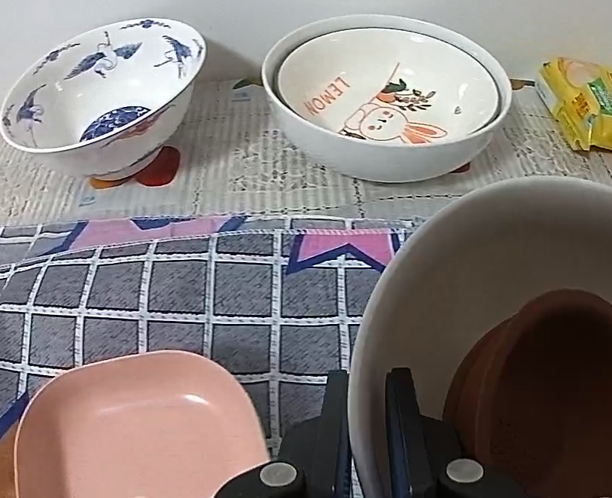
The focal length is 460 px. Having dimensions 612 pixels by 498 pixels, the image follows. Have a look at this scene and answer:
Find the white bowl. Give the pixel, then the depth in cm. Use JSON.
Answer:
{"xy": [540, 255], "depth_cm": 12.9}

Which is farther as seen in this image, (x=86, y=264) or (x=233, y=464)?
(x=86, y=264)

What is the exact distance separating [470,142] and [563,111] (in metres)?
0.17

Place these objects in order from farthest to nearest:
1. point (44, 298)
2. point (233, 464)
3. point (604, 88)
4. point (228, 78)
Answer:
1. point (228, 78)
2. point (604, 88)
3. point (44, 298)
4. point (233, 464)

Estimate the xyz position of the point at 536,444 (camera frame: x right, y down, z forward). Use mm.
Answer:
(64, 55, 111)

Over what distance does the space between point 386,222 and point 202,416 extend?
0.579 feet

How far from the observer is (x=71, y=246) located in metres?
0.31

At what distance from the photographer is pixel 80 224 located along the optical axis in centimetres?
33.7

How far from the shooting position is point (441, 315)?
0.12m

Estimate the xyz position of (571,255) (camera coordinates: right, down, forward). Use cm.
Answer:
(8.2, 0.2, 12.8)

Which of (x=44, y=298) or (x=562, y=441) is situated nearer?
(x=562, y=441)

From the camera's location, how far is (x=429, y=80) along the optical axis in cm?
40.2

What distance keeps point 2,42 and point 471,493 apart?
53.5 centimetres

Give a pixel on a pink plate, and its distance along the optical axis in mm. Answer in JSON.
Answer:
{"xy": [126, 443], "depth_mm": 231}

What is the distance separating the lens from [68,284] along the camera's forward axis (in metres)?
0.28

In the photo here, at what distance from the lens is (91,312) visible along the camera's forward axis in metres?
0.27

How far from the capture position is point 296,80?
0.38 meters

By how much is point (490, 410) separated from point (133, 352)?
24.0 centimetres

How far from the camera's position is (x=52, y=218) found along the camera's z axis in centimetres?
35.0

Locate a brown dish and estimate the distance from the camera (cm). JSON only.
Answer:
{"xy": [570, 405], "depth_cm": 11.2}
